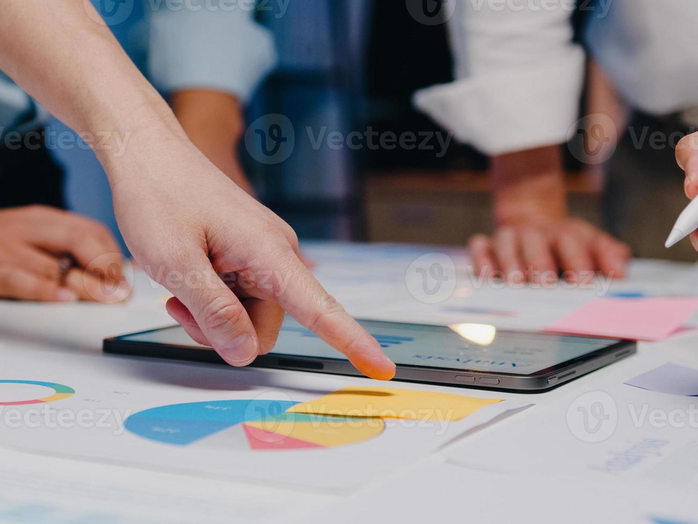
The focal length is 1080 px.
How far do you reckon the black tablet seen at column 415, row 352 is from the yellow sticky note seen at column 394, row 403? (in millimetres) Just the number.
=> 82
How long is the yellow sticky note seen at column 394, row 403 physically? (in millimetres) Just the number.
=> 91
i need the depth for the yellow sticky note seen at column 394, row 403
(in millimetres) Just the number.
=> 463
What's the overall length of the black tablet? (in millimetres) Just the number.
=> 265
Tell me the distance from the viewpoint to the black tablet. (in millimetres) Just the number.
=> 541
